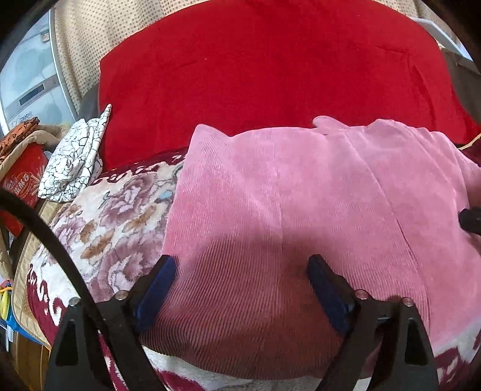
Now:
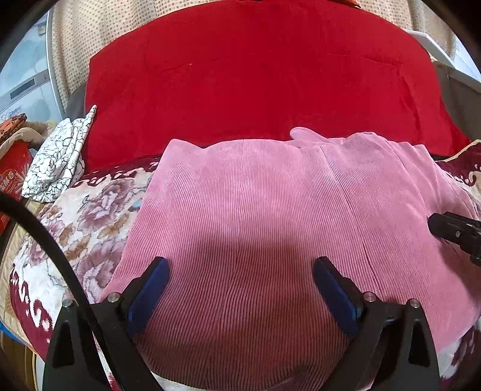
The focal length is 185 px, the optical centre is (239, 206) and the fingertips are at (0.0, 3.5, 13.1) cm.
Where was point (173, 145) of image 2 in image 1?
[201, 130]
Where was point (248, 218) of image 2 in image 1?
[288, 202]
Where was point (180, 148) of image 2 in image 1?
[209, 133]
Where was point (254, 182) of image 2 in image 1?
[288, 166]
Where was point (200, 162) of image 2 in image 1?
[231, 149]
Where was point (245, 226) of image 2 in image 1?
[286, 210]
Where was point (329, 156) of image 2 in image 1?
[354, 142]
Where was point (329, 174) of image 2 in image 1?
[357, 158]
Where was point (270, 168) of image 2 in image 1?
[301, 154]
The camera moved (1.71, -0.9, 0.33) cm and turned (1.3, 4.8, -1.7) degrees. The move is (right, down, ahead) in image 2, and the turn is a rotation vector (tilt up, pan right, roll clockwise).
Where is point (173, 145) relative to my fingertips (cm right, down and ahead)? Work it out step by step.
In image 1: (201, 130)
Lens distortion: too large to triangulate
Estimated depth: about 21.0 cm
Right of the camera: about -8.2 cm
Down from the camera: about -7.6 cm
Offset = (right, down, depth) - fingertips = (-8.2, -7.6, 21.0) - (0.0, 3.5, 13.1) = (-8.2, -11.1, 7.9) cm
Between the fingers? no
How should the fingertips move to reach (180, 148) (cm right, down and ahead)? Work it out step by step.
In image 1: (209, 133)
Lens distortion: too large to triangulate
Estimated depth: about 21.0 cm
Right of the camera: about -7.2 cm
Down from the camera: about -7.2 cm
Offset = (right, down, depth) - fingertips = (-7.2, -7.2, 21.0) - (0.0, 3.5, 13.1) = (-7.2, -10.7, 7.9) cm
Between the fingers? no
